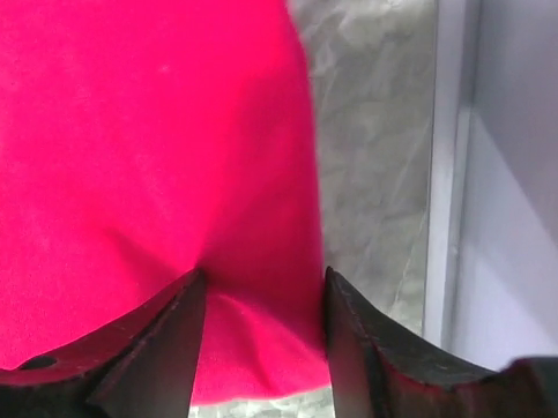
nearer of the spot at [458, 162] and the spot at [246, 415]: The spot at [458, 162]
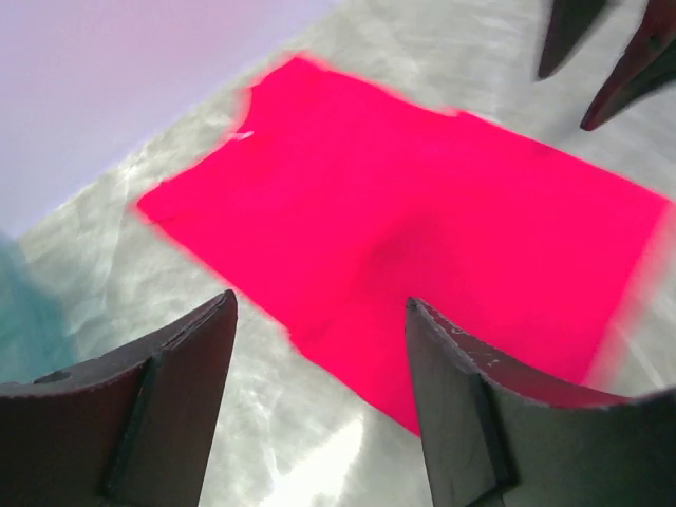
nearer of the spot at [126, 367] and the spot at [294, 429]: The spot at [126, 367]
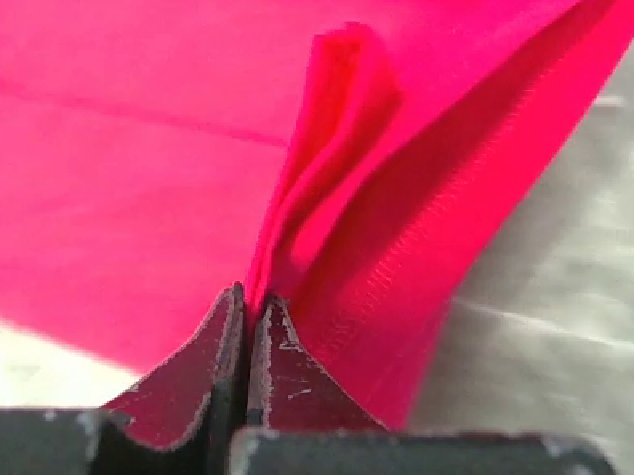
nearer of the spot at [112, 221] and the spot at [449, 141]: The spot at [449, 141]
